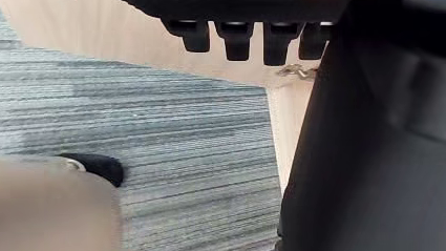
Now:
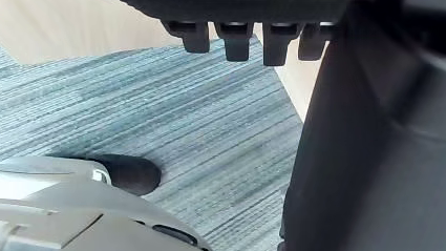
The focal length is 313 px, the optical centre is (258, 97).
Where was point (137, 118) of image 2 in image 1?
[120, 131]
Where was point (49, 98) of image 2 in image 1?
[42, 83]
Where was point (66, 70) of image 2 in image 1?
[69, 62]
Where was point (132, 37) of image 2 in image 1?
[144, 55]
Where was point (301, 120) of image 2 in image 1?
[279, 184]
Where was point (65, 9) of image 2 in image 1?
[88, 16]
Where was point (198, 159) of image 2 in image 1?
[164, 192]
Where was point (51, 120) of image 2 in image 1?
[35, 106]
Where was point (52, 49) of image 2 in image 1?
[63, 42]
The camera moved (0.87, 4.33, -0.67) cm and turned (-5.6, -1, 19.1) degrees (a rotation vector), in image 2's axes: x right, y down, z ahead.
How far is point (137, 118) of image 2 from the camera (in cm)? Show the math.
In image 1: (120, 131)
Lens distortion: small
Without the rotation = (120, 131) rotated by (5.6, 1, -19.1) degrees = (141, 142)
Parallax in y = 142 - 118 = 24 px
Pixels from centre = 142 - 97 = 45 px
Depth = (focal length × move down - pixels from centre × move ahead) / parallax = (313 × 4.33 - 45 × (-0.67)) / 24 = (1355.29 - (-30.15)) / 24 = 1385.44 / 24 = 57.7 cm
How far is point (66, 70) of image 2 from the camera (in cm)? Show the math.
In image 1: (69, 62)
Lens distortion: small
Without the rotation = (69, 62) rotated by (5.6, 1, -19.1) degrees = (69, 95)
Parallax in y = 95 - 70 = 25 px
Pixels from centre = 95 - 97 = -2 px
Depth = (focal length × move down - pixels from centre × move ahead) / parallax = (313 × 4.33 - (-2) × (-0.67)) / 25 = (1355.29 - 1.34) / 25 = 1353.95 / 25 = 54.2 cm
